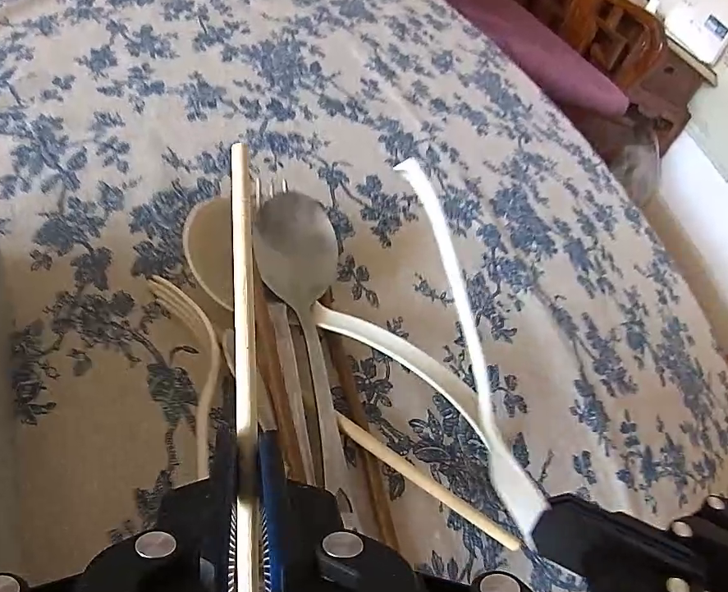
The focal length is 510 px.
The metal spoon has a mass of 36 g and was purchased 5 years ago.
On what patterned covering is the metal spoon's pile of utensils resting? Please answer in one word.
Tablecloth
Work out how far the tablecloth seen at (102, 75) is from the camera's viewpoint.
approximately 28.4 cm
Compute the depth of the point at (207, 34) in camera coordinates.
approximately 35.6 cm
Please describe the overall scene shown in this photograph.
A pile of utensils, including a metal spoon, a pale fork and several slender sticks, rests on a beige tablecloth with a blue floral pattern. Black gripper parts are visible along the bottom edge, with a slender pale stick held between the jaws. Wooden furniture with a pink cushion appears in the upper right background.
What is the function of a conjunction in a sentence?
A conjunction connects words, phrases or clauses.
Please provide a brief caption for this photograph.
Assorted utensils on a floral tablecloth
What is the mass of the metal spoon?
36 g
